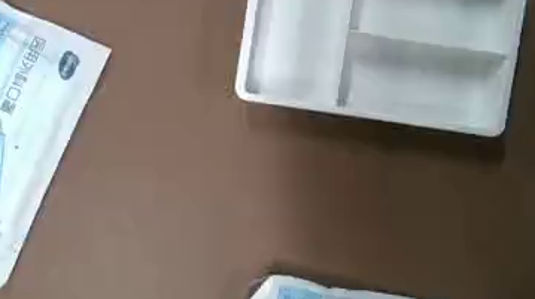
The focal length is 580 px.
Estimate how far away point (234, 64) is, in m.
0.53
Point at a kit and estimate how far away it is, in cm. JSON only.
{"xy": [382, 34], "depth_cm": 52.4}
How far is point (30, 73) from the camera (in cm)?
52.5
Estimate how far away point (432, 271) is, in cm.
53.5
